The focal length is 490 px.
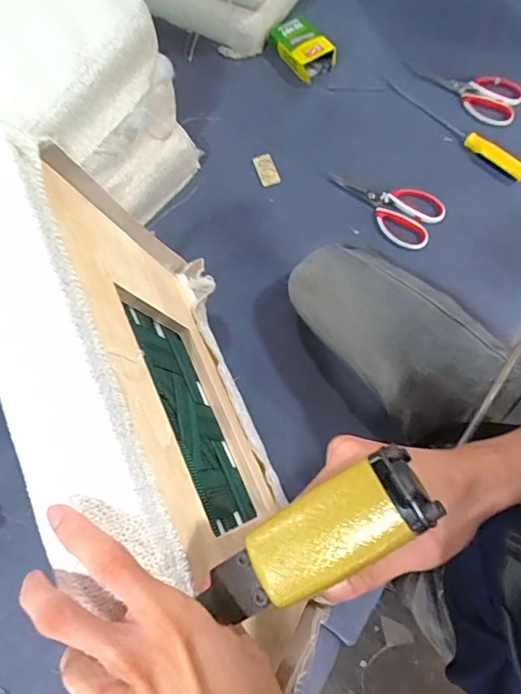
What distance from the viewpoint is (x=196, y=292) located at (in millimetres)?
702

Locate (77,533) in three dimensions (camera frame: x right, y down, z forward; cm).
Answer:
(-9.1, 9.3, 24.6)

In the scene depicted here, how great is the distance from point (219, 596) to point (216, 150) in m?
0.764

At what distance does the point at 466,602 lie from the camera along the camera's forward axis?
0.427 meters

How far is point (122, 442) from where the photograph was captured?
290 millimetres

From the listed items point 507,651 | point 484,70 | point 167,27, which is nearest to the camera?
point 507,651

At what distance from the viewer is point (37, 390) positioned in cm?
30.1

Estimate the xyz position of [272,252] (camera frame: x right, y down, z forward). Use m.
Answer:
(0.021, -0.157, 0.820)

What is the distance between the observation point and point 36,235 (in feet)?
1.059

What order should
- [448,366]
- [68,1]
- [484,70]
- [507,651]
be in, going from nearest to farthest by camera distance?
[507,651] < [448,366] < [68,1] < [484,70]

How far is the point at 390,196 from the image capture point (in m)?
0.798

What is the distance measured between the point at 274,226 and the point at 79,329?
0.568 meters

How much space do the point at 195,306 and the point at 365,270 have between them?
239 mm

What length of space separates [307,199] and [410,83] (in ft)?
1.069

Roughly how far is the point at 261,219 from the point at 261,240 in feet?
0.119

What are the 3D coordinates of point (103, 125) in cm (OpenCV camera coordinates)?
(-21.7, -30.6, 68.1)

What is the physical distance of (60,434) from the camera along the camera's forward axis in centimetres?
29.0

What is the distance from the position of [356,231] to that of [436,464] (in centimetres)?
56.1

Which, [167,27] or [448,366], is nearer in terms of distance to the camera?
[448,366]

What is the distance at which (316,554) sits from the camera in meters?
0.239

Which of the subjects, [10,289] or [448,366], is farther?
[448,366]

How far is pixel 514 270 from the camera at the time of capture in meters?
0.800

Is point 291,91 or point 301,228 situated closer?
point 301,228
